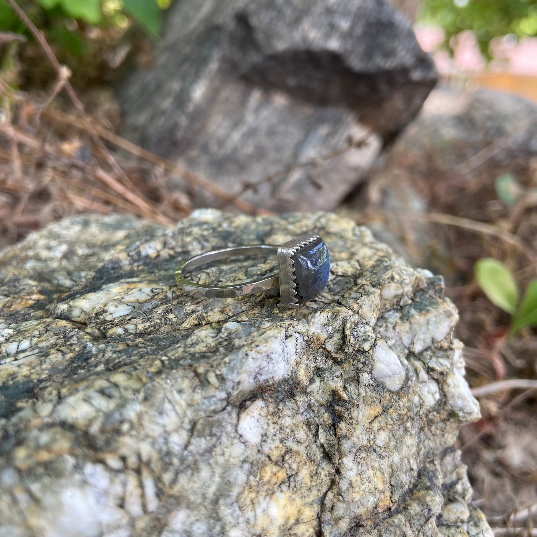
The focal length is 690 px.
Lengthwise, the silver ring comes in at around 2.6 centimeters.
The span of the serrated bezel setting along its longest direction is 1.2 centimeters.
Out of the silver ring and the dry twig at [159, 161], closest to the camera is the silver ring.
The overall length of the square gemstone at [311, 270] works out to 1.1 centimeters.
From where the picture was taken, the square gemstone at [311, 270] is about 11.4 centimeters away.
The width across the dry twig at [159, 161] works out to 0.3 centimeters.
